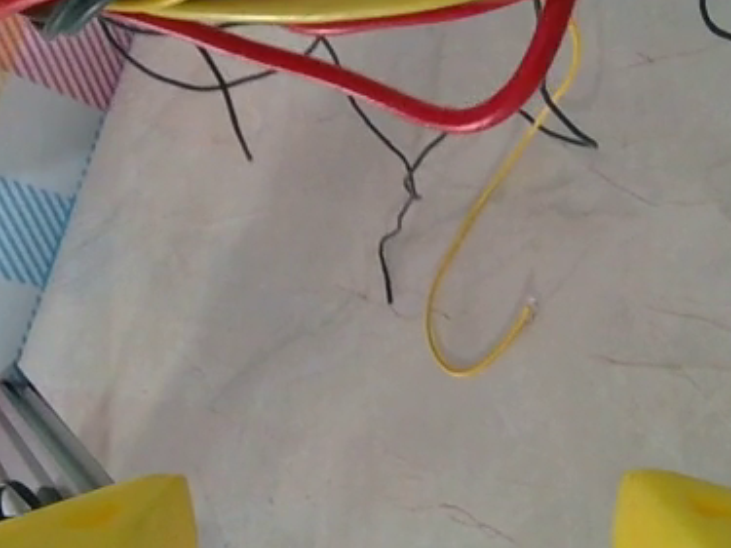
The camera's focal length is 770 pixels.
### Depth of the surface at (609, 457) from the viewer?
I'd say 22.2cm.

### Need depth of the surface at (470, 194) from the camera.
I'd say 29.4cm.

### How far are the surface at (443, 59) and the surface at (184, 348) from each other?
That's roughly 22.2cm.

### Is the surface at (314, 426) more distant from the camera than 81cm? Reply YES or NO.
NO.

